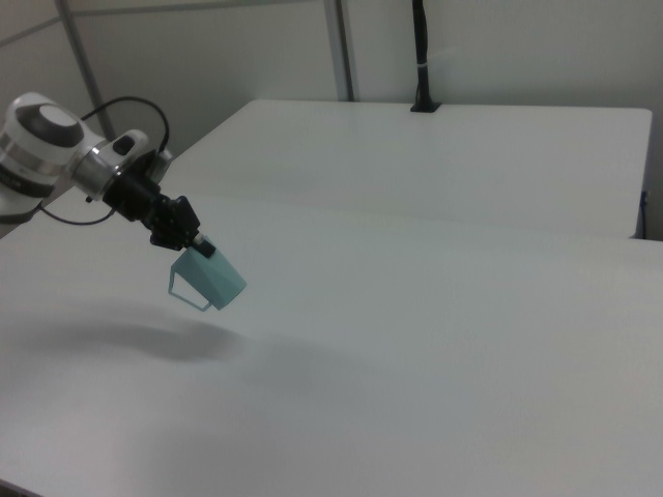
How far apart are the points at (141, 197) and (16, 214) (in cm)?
17.6
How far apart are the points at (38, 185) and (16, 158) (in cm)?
4.8
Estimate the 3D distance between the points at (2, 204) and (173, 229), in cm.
24.2
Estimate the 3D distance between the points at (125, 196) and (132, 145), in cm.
7.8
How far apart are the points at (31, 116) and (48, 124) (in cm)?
2.4
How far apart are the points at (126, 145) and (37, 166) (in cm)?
14.0
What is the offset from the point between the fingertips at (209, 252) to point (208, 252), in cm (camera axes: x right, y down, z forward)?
0.0, 0.0, -1.0
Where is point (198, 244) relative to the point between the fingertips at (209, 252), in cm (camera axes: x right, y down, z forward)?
-1.6, -1.2, -1.3
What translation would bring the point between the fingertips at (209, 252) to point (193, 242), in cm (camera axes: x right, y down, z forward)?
-2.3, -1.5, -1.6
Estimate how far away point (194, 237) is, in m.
1.008
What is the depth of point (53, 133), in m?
0.862
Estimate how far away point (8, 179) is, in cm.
86.4
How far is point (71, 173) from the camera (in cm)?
95.8
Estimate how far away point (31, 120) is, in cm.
85.5
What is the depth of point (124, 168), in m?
0.983
